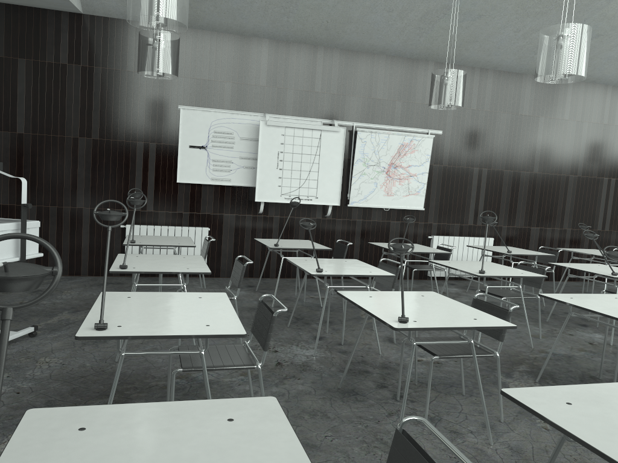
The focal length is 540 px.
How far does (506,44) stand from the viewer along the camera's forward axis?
746 cm

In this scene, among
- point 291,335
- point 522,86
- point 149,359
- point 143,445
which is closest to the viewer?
point 143,445

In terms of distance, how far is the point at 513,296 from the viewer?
4.96m

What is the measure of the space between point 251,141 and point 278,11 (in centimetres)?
167

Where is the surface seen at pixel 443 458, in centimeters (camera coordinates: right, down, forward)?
(68, 115, 270)

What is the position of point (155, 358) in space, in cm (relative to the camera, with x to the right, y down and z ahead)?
(-112, 93, 391)

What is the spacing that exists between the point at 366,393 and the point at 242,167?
4384 millimetres

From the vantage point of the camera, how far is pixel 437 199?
8077mm

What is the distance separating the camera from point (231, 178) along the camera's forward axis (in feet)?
23.6

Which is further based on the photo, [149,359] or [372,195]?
[372,195]

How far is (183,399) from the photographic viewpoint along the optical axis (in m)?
3.22

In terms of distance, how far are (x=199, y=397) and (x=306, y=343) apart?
1.39 m

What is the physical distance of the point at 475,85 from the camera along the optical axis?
8.08 metres

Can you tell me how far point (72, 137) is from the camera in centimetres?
664

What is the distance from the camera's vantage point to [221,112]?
707 centimetres

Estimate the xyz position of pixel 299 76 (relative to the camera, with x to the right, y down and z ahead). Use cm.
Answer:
(-13, -214, 737)

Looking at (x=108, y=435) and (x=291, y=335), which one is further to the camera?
(x=291, y=335)

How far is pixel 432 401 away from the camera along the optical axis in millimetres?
3422

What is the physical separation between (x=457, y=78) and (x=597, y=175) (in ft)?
15.2

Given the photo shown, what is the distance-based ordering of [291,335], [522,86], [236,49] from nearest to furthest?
1. [291,335]
2. [236,49]
3. [522,86]

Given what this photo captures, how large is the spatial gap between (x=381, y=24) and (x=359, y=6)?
0.49 metres

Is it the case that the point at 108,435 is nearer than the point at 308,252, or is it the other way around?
the point at 108,435

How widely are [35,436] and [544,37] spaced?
13.7 ft
